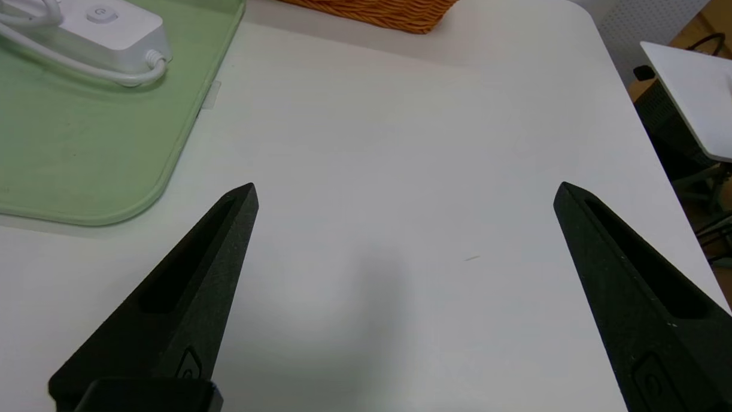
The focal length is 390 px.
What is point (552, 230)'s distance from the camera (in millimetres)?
287

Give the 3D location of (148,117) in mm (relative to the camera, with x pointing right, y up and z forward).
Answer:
(-147, 60, 265)

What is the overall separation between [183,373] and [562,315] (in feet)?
0.789

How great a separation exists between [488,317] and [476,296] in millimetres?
14

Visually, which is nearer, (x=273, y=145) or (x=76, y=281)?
(x=76, y=281)

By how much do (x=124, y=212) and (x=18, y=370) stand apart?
8.6cm

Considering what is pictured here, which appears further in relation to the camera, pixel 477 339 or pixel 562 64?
pixel 562 64

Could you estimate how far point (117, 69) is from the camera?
26.4cm

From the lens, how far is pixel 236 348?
197mm

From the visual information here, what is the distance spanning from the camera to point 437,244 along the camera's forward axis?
25.8cm

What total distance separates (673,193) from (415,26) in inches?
11.12

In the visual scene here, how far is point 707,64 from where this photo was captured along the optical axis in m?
1.069

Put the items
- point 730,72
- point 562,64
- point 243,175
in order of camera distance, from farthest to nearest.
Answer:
point 730,72 → point 562,64 → point 243,175

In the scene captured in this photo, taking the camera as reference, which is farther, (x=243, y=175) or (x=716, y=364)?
(x=243, y=175)

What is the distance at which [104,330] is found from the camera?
7.3cm

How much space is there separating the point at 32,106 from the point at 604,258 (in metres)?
0.323

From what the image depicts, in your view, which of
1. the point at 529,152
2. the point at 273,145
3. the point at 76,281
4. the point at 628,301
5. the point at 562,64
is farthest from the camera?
the point at 562,64

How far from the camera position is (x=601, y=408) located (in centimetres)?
21.9

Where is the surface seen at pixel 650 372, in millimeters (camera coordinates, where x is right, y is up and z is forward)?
(59, -35, 79)

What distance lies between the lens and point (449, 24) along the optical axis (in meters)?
0.421

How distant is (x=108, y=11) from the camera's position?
267mm

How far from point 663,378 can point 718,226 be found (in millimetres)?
1715

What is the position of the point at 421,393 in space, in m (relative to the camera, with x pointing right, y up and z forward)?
(0.029, -0.099, 0.203)
